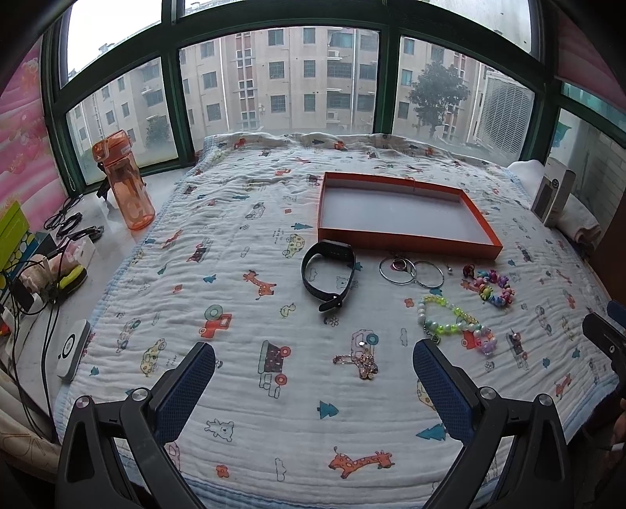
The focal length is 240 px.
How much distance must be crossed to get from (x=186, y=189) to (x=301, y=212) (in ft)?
0.951

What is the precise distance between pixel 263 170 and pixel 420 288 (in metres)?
0.415

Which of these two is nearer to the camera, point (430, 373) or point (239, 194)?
point (430, 373)

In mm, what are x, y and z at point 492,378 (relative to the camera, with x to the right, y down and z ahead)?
(193, 114, 188)

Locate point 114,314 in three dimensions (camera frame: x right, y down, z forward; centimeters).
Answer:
(-28.3, 6.0, 25.0)

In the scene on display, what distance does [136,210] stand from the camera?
1.259 feet

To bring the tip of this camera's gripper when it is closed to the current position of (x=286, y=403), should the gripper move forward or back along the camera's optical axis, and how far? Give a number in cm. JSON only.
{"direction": "forward", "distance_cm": 5.8}

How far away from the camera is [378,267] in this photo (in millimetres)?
307

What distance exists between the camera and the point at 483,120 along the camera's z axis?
52.9 cm

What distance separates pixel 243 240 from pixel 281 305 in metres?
0.135

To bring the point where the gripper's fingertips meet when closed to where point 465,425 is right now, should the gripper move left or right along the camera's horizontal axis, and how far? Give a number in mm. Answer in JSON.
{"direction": "right", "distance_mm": 49}

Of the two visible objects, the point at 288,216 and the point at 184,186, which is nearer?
the point at 288,216

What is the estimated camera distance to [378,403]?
0.187 metres

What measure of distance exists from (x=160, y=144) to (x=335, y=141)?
1.882 ft

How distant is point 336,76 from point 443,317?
0.644m

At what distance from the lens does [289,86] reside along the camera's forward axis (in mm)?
520

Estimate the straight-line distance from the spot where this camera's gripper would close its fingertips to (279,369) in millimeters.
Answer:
105

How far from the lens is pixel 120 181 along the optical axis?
0.330 meters

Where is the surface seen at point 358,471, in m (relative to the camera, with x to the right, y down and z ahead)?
(0.036, 0.160, 0.141)

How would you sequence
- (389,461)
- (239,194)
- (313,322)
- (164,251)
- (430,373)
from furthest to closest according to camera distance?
(239,194) > (164,251) > (313,322) > (389,461) > (430,373)

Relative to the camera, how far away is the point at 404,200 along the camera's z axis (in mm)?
428

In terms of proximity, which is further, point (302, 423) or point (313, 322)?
point (313, 322)

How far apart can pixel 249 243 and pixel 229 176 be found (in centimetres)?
25.7

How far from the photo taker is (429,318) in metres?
0.249

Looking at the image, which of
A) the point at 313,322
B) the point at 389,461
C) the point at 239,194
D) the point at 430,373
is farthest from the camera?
the point at 239,194

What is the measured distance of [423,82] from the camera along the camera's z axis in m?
0.478

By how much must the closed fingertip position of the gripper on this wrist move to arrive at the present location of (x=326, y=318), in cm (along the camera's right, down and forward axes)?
(1.4, 1.5, 12.3)
